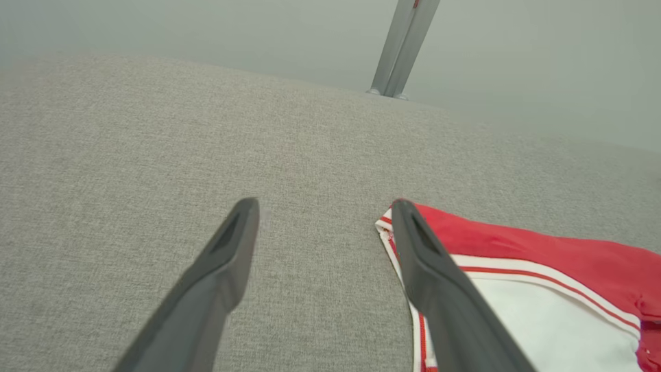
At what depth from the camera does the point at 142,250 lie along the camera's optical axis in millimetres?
210

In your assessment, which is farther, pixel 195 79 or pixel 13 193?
pixel 195 79

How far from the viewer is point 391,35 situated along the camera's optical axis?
697 mm

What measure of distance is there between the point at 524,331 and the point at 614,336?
0.07 m

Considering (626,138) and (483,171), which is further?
(626,138)

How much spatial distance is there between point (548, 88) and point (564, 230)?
1.985 ft

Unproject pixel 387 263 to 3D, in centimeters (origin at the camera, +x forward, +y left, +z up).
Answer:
(24.5, -4.2, -5.6)

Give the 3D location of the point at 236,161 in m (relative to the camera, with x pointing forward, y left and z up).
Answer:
(0.286, 0.081, 0.021)

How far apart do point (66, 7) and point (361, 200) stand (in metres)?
0.76

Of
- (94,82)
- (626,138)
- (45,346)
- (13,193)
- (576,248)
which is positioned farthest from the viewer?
(626,138)

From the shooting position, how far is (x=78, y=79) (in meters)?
0.34

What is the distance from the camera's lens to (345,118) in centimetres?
38.3

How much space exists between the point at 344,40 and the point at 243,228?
0.69 metres

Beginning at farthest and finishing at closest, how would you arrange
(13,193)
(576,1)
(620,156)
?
(576,1)
(620,156)
(13,193)

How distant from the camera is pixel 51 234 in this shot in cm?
20.5

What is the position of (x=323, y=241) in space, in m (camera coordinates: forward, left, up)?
(0.246, 0.005, -0.041)

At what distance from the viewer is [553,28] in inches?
27.34

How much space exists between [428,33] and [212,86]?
50.7cm

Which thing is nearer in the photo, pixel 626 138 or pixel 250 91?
pixel 250 91

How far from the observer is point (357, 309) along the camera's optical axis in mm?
216

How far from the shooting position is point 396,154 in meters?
0.35

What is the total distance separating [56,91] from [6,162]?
0.364ft

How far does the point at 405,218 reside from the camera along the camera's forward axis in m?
0.10
